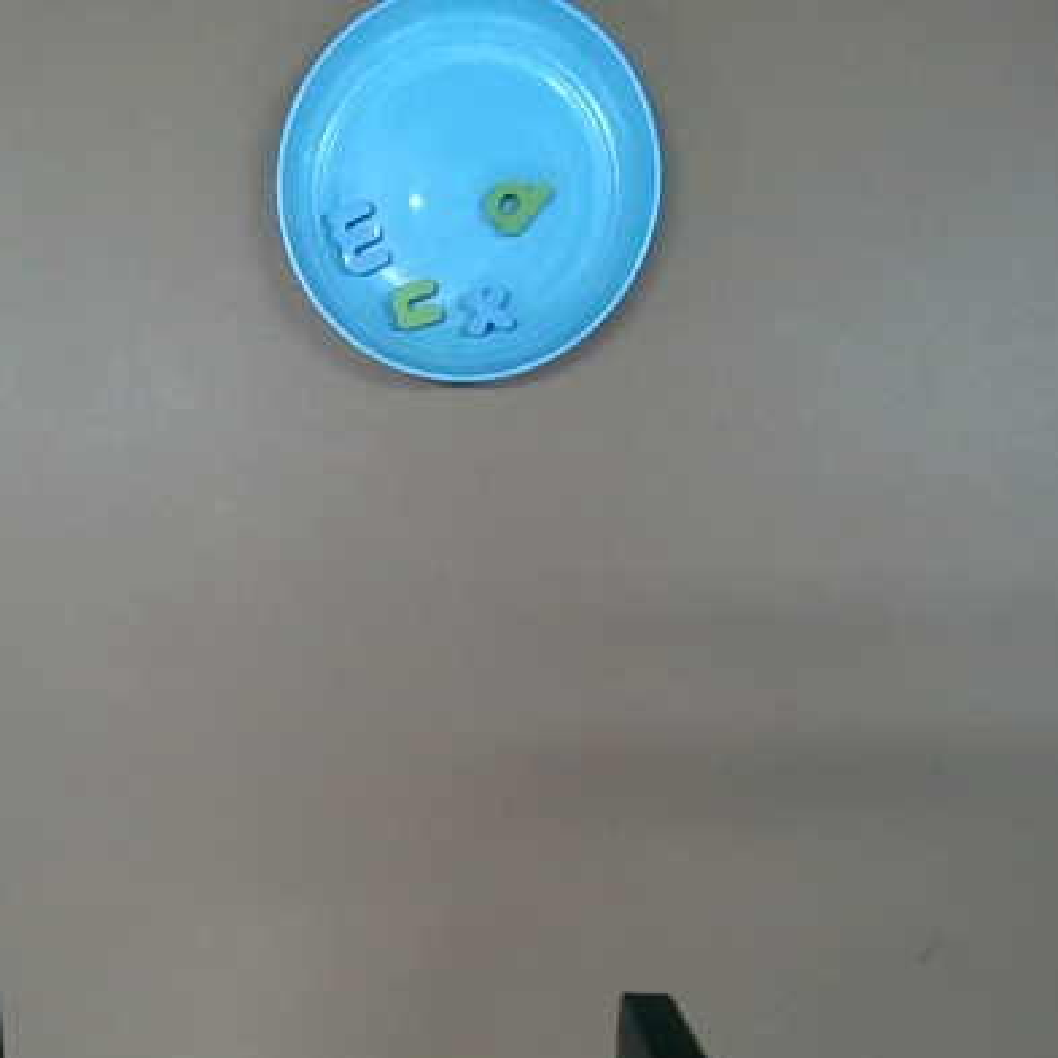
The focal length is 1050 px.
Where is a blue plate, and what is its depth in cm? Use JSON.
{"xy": [469, 141], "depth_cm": 55.3}
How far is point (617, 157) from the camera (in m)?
0.542
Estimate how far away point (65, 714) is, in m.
0.624
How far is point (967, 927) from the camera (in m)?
0.619
